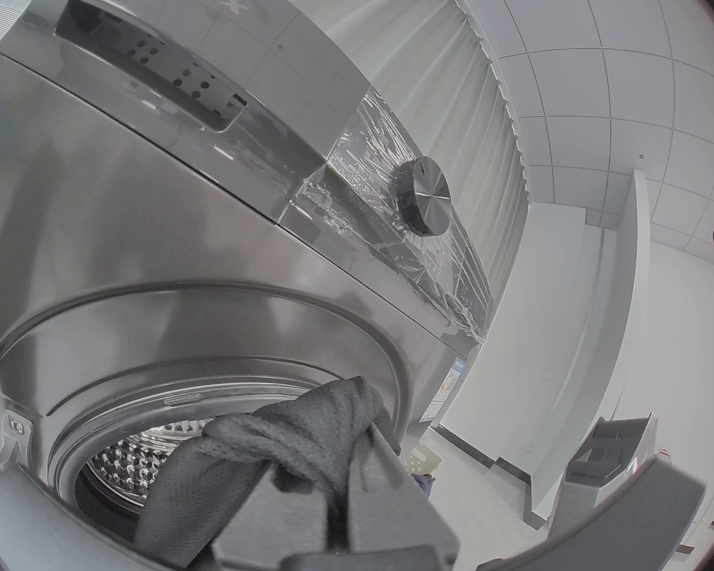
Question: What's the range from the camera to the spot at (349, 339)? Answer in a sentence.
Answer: The spot at (349, 339) sits 17.7 centimeters from the camera.

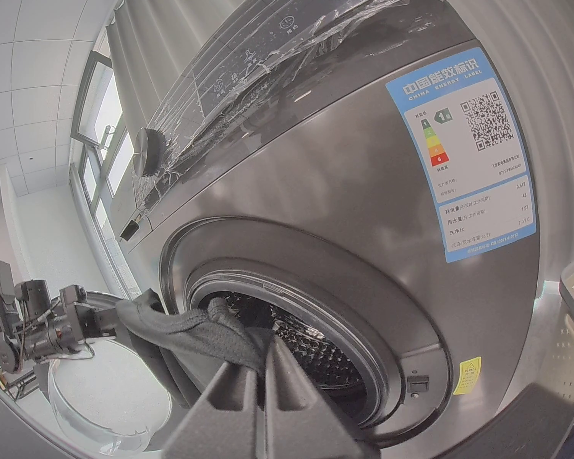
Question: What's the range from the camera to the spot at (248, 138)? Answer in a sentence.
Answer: The spot at (248, 138) sits 13.9 centimeters from the camera.

